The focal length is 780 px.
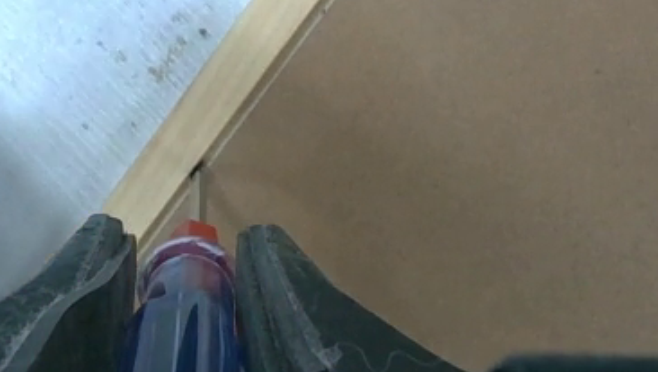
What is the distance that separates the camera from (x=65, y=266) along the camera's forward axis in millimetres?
109

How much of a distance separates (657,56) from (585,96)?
0.069ft

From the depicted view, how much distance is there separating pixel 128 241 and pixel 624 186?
0.515ft

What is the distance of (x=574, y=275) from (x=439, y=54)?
0.242 feet

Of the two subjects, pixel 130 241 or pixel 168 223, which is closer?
pixel 130 241

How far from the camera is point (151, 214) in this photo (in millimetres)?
239

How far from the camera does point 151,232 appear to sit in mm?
240

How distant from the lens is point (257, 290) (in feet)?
0.345

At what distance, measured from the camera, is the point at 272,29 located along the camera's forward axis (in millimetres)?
229

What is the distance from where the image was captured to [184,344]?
0.111 metres

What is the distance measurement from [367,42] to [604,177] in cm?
7.6

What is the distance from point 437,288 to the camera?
0.788 ft

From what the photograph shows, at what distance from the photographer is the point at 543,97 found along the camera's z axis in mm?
230

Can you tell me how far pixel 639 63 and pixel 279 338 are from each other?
17.1cm

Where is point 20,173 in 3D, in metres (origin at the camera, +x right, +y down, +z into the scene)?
(-0.100, -0.004, 0.241)

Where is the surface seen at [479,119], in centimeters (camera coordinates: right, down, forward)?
(4.2, -1.9, 23.2)

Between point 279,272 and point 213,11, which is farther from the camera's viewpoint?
point 213,11

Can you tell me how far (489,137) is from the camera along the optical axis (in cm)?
23.3

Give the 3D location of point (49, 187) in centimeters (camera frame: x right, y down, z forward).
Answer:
(-9.0, 0.1, 24.1)

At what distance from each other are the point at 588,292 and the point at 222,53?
0.413ft

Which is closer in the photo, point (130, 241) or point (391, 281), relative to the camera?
point (130, 241)
